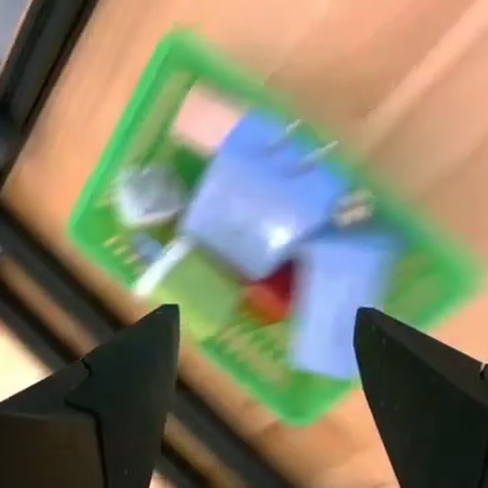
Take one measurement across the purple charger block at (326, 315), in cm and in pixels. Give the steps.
Actual size ≈ 5.9 cm
Edge pixels: (307, 370), (357, 230)
Apparent size = √((357 - 307)² + (370 - 230)²) = 149 px
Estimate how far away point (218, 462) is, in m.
0.292
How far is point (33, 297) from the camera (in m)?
0.313
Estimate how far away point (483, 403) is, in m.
0.061
